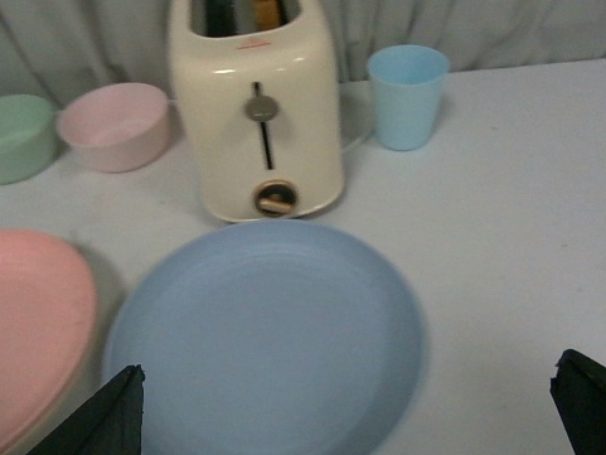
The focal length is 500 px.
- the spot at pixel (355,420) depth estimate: 32.8 cm.
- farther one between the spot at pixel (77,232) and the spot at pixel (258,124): The spot at pixel (77,232).
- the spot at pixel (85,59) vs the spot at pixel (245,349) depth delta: 19.8 cm.
